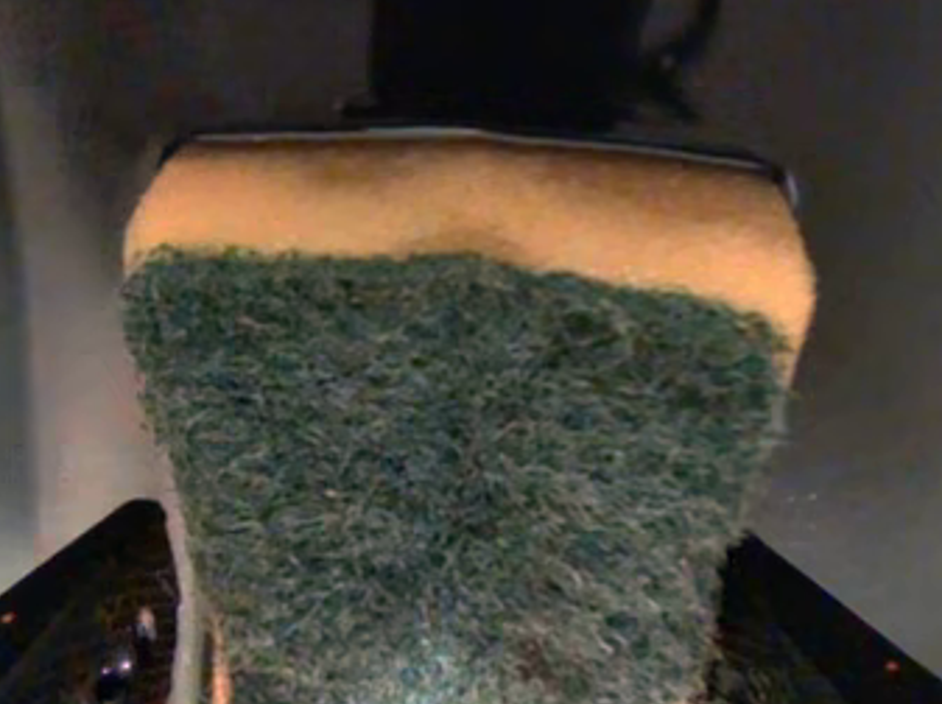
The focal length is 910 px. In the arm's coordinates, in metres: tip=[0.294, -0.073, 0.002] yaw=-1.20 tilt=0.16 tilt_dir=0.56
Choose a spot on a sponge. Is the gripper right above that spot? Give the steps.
Sponge: pixel (465, 331)
Going straight down, the gripper lands at: (415, 504)
Error right in the picture ≈ 0.005 m
Error up in the picture ≈ 0.031 m
Picture right, in the arm's axes = (cos(yaw), sin(yaw)) = (cos(-1.20), sin(-1.20)) = (0.362, -0.932)
Picture up, in the arm's axes = (-sin(yaw), cos(yaw)) = (0.932, 0.362)
Move = error right * picture right + error up * picture up = 0.005 * (0.362, -0.932) + 0.031 * (0.932, 0.362) = (0.031, 0.007) m
Target = tip + move = (0.294, -0.073) + (0.031, 0.007) = (0.325, -0.066) m
Distance to move = sqrt(0.031^2 + 0.007^2) = 0.032 m
Lined up (within 0.02 m)? 0.032 >= 0.02, so no
